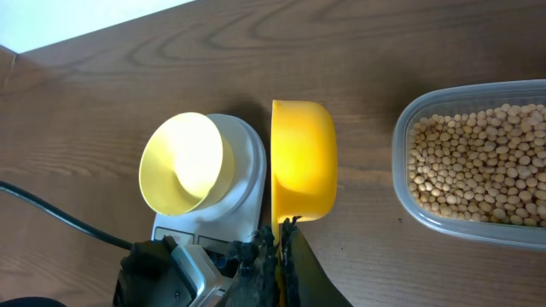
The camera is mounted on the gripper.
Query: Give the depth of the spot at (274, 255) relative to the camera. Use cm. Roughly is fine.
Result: 8
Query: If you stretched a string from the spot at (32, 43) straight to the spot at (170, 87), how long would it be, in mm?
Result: 583
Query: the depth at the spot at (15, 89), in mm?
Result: 749
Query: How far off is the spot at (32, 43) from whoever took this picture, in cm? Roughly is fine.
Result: 76
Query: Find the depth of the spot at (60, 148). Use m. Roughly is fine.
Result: 0.57
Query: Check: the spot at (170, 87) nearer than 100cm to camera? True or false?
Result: true
